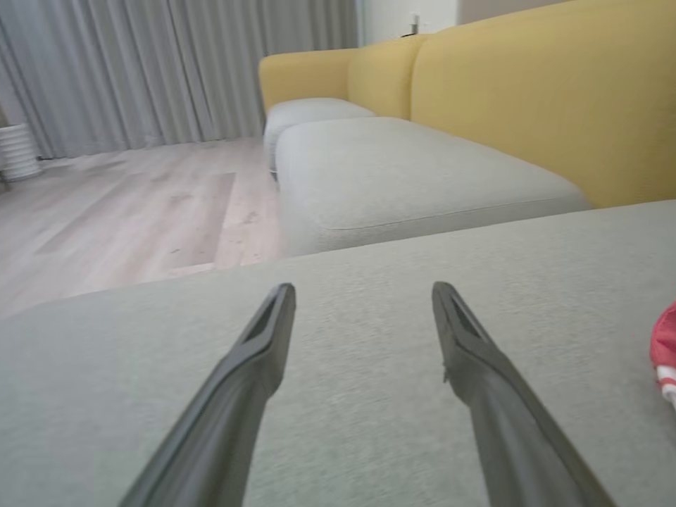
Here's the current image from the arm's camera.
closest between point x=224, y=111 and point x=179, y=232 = point x=179, y=232
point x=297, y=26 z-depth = 3.2 m
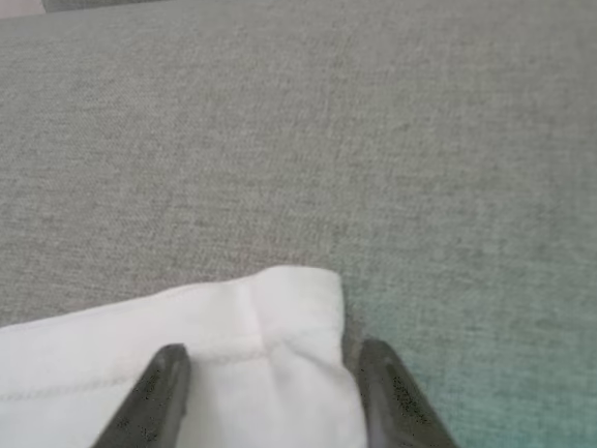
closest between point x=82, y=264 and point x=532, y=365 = point x=532, y=365
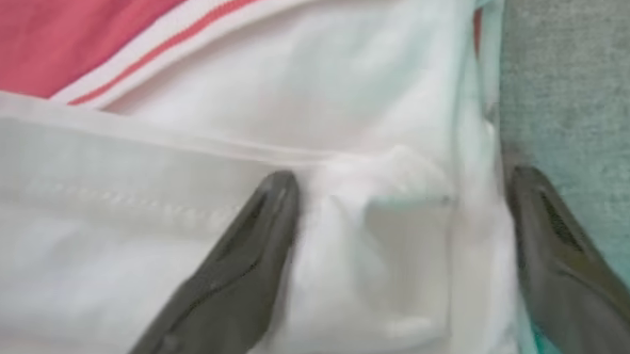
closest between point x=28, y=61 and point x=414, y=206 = point x=414, y=206
